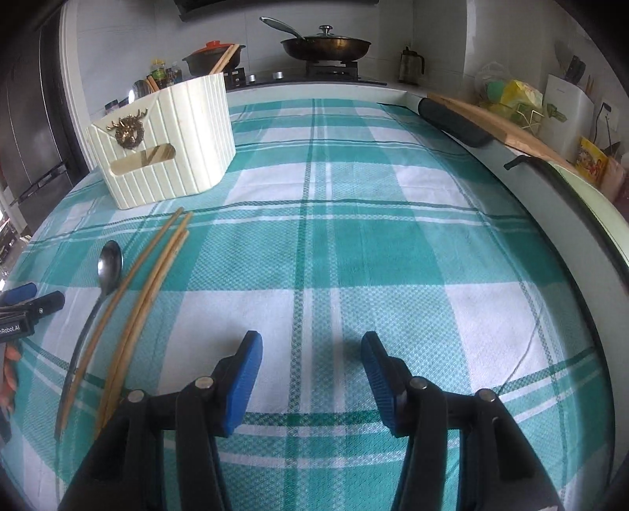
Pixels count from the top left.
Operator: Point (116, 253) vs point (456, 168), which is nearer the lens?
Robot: point (116, 253)
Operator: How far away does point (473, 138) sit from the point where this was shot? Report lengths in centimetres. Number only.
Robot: 26.5
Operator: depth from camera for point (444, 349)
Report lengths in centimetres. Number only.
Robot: 11.9
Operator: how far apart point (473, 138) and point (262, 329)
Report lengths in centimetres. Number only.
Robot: 38.8
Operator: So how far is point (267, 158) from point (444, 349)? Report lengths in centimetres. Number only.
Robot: 28.4
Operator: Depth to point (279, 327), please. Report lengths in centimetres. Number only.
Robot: 13.5
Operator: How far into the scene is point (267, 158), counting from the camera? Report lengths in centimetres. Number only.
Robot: 28.3
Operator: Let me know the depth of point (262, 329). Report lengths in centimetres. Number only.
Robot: 13.4
